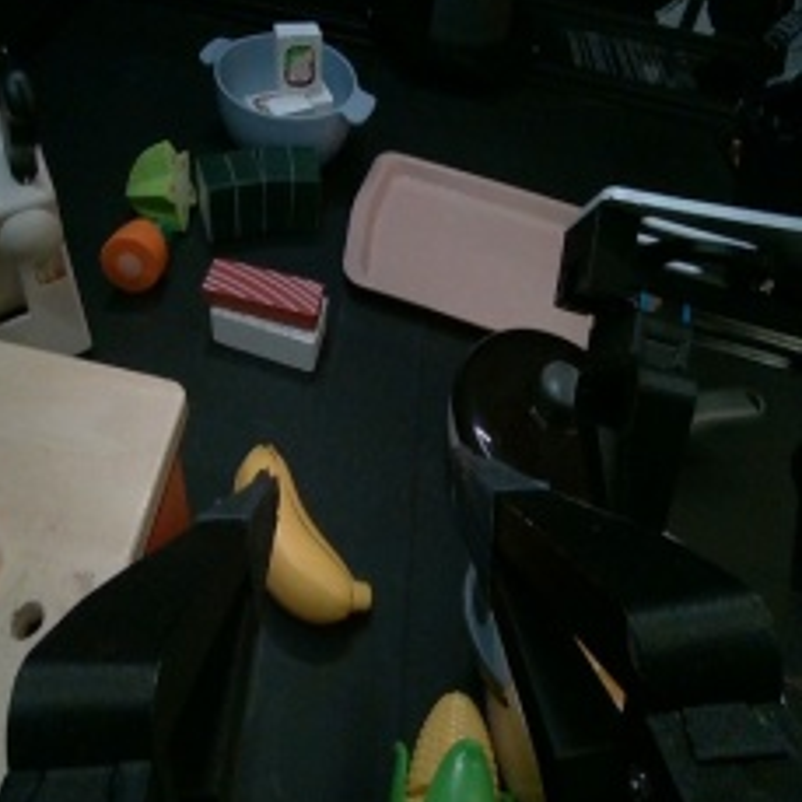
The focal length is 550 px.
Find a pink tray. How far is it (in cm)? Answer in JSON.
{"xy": [485, 246], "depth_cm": 47.4}
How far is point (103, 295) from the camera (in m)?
0.391
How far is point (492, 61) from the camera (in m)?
0.628
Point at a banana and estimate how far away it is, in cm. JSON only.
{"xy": [299, 537], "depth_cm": 27.4}
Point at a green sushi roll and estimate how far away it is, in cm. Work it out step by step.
Location: (250, 187)
Opposite edges: (197, 202), (319, 187)
Apparent size = √((319 - 197)² + (202 - 187)²) = 123 px
Physical size ≈ 9.3 cm
Distance from the camera = focal length · physical size / apparent size = 550 · 9.3 / 123 = 41.6 cm
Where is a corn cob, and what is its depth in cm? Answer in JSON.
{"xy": [457, 789], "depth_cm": 19.3}
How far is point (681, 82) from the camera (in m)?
0.695
